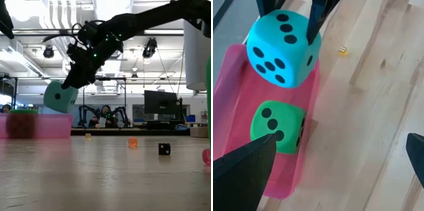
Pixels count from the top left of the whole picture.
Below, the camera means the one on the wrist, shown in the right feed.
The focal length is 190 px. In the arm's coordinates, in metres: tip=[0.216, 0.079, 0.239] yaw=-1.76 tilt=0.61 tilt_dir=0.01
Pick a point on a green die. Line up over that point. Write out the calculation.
Green die: pixel (278, 125)
Where the gripper would land: (350, 151)
Error right in the image: about -0.110 m
Error up in the image: about 0.038 m
Image right, in the arm's axes = (cos(yaw), sin(yaw)) = (cos(-1.76), sin(-1.76)) = (-0.188, -0.982)
Image up, in the arm's axes = (-sin(yaw), cos(yaw)) = (0.982, -0.188)
Move = error right * image right + error up * image up = -0.110 * (-0.188, -0.982) + 0.038 * (0.982, -0.188) = (0.058, 0.101) m
New position = tip + move = (0.216, 0.079) + (0.058, 0.101) = (0.274, 0.180) m
Length of the move = sqrt(0.058^2 + 0.101^2) = 0.116 m
Lined up to begin with (within 0.02 m)? 0.116 >= 0.02, so no
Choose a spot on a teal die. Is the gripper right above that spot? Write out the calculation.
Teal die: pixel (283, 48)
Where the gripper would land: (350, 151)
Error right in the image: about -0.072 m
Error up in the image: about 0.117 m
Image right, in the arm's axes = (cos(yaw), sin(yaw)) = (cos(-1.76), sin(-1.76)) = (-0.188, -0.982)
Image up, in the arm's axes = (-sin(yaw), cos(yaw)) = (0.982, -0.188)
Move = error right * image right + error up * image up = -0.072 * (-0.188, -0.982) + 0.117 * (0.982, -0.188) = (0.128, 0.049) m
New position = tip + move = (0.216, 0.079) + (0.128, 0.049) = (0.344, 0.128) m
Length of the move = sqrt(0.128^2 + 0.049^2) = 0.137 m
Lined up (within 0.02 m)? 0.137 >= 0.02, so no
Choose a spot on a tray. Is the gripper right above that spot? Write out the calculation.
Tray: pixel (225, 111)
Where the gripper would land: (350, 151)
Error right in the image: about -0.252 m
Error up in the image: about 0.080 m
Image right, in the arm's axes = (cos(yaw), sin(yaw)) = (cos(-1.76), sin(-1.76)) = (-0.188, -0.982)
Image up, in the arm's axes = (-sin(yaw), cos(yaw)) = (0.982, -0.188)
Move = error right * image right + error up * image up = -0.252 * (-0.188, -0.982) + 0.080 * (0.982, -0.188) = (0.126, 0.232) m
New position = tip + move = (0.216, 0.079) + (0.126, 0.232) = (0.342, 0.311) m
Length of the move = sqrt(0.126^2 + 0.232^2) = 0.264 m
Lined up (within 0.02 m)? 0.264 >= 0.02, so no
